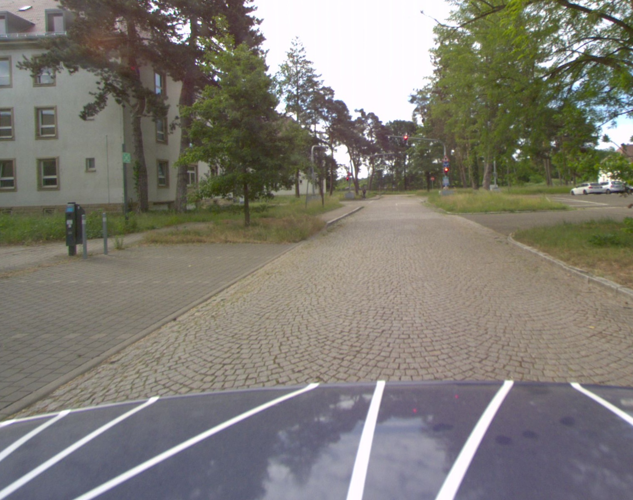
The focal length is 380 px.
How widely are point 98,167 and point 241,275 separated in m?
23.4

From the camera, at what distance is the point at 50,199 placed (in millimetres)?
28616

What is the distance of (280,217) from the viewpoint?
19996 millimetres

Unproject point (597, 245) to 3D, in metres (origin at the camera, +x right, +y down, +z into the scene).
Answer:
(5.79, -0.04, 6.93)

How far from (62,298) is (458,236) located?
1015 centimetres

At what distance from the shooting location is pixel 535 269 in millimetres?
7328

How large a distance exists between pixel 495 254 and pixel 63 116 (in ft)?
96.5

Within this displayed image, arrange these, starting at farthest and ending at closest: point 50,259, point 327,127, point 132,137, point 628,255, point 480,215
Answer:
point 327,127 > point 132,137 > point 480,215 > point 50,259 > point 628,255

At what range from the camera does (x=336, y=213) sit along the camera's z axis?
24189mm

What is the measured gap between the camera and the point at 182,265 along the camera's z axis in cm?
1018

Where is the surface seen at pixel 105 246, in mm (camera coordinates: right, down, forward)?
(-6456, -239, 13549)

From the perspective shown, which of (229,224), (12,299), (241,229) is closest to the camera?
(12,299)

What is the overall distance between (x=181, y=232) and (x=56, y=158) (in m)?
18.1

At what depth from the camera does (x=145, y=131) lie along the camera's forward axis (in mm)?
28895

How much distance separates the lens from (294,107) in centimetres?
5309

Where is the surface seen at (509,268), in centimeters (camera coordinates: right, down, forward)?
(406, 39, 741)

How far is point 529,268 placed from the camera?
288 inches

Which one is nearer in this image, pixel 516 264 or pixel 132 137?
pixel 516 264

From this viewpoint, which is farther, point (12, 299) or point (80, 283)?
point (80, 283)

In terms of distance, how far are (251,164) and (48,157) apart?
2075 centimetres

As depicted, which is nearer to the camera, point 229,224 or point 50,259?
point 50,259

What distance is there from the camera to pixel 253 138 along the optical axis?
15.7 meters

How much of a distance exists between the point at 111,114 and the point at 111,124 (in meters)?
0.66
